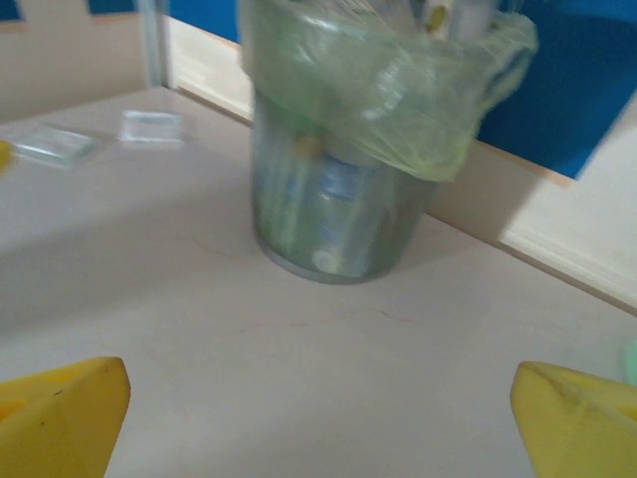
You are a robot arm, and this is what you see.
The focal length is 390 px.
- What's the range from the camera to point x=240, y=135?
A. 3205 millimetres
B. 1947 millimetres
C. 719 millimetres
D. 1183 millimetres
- C
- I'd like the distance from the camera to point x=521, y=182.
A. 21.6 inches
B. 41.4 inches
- A
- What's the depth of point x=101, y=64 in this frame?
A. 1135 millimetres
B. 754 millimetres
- B
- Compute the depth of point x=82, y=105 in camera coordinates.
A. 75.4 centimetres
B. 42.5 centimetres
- A
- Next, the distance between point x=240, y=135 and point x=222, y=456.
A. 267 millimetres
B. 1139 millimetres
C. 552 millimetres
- C
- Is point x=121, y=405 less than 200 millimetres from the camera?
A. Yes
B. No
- A
